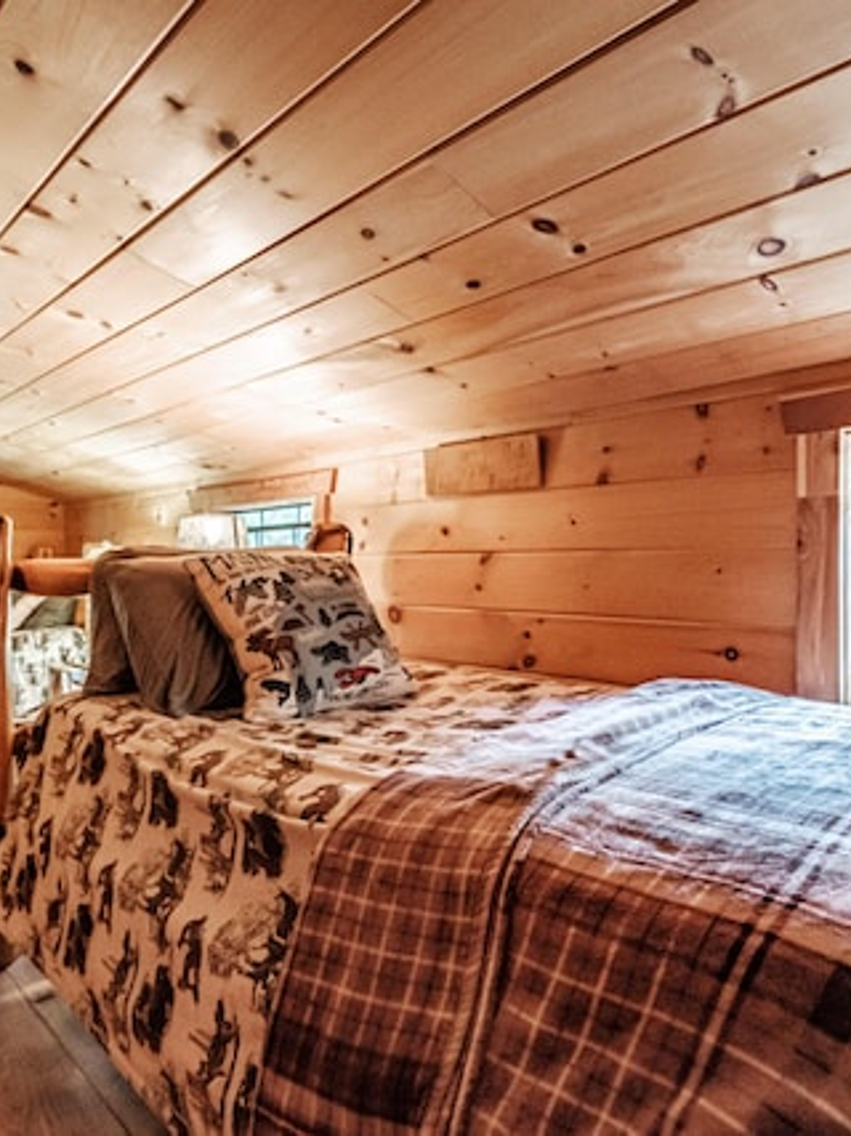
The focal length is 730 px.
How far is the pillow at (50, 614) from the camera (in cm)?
399.2
